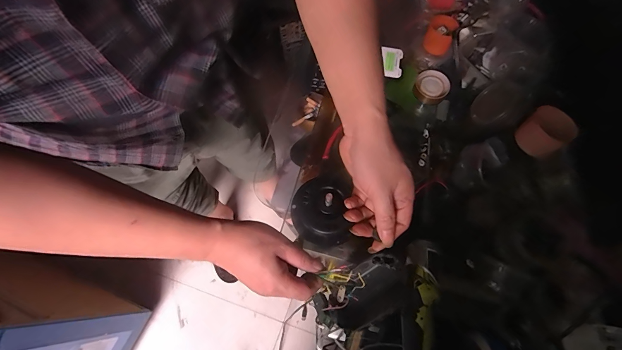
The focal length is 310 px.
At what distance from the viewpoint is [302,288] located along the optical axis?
0.38 meters

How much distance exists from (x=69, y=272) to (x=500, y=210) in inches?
54.65

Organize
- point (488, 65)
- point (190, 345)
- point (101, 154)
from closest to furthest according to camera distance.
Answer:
point (101, 154) → point (488, 65) → point (190, 345)

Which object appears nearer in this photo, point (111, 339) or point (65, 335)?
point (65, 335)

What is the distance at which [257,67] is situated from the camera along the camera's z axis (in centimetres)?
135.7

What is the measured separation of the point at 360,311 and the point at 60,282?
1101mm

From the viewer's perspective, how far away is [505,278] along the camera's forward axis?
43.0cm

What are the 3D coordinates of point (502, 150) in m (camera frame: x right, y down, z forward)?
(0.302, -0.038, 0.481)

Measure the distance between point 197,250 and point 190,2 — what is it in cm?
25.1

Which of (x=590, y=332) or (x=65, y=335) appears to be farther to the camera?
(x=65, y=335)

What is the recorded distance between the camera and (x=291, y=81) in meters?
1.37

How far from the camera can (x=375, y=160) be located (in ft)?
1.10

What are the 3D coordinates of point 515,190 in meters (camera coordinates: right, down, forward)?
(0.311, 0.024, 0.461)

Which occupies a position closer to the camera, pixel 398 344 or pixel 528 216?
pixel 528 216

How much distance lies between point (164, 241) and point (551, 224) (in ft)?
1.65

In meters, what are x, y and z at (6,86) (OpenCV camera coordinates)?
(-0.239, -0.069, 0.263)

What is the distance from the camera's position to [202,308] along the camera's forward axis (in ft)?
4.14

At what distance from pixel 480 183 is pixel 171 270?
122.8 centimetres

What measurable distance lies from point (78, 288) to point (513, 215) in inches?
51.33

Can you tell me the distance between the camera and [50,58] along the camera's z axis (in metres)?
0.27

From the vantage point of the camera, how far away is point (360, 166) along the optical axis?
0.35m

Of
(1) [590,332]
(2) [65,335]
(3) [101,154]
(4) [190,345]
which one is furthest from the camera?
(4) [190,345]

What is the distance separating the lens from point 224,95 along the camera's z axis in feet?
1.74
